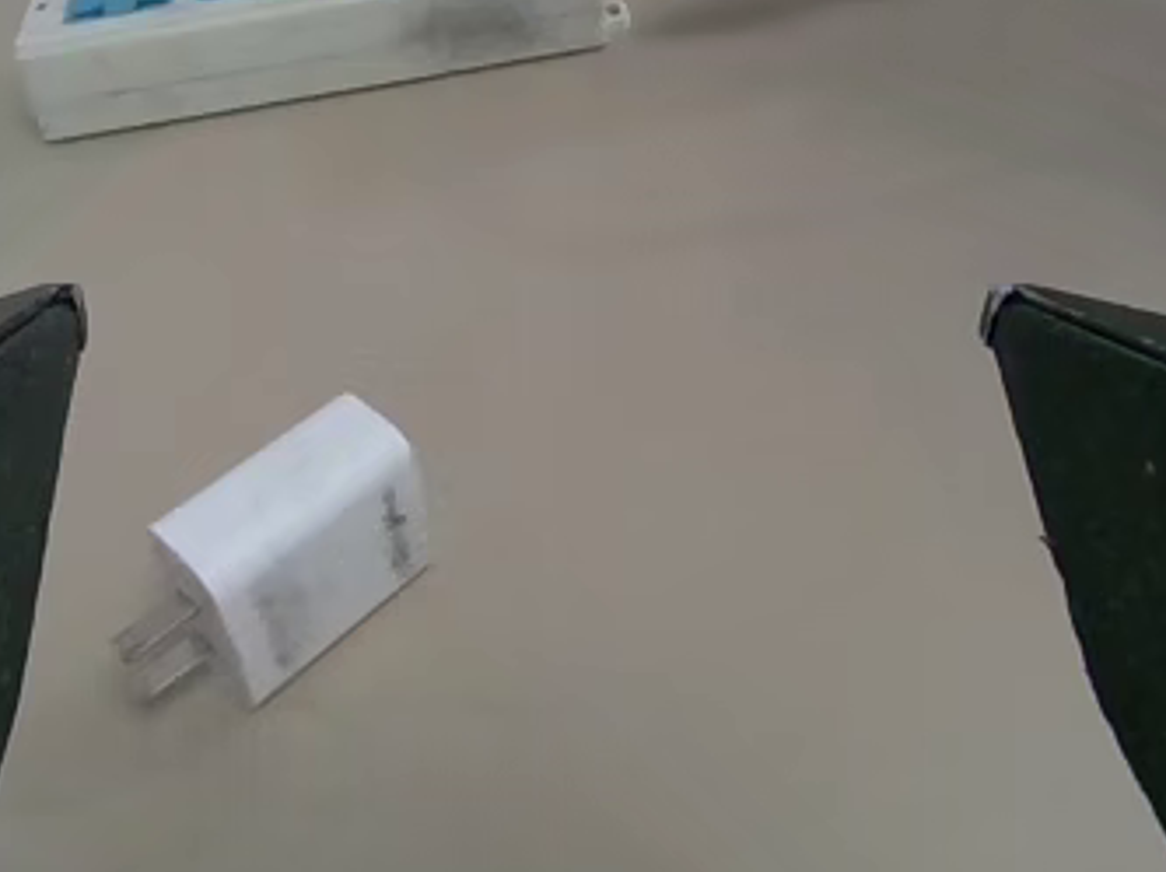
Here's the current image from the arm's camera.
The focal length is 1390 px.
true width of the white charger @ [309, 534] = 0.035 meters
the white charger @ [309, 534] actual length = 0.062 meters
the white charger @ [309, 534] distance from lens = 0.234 meters
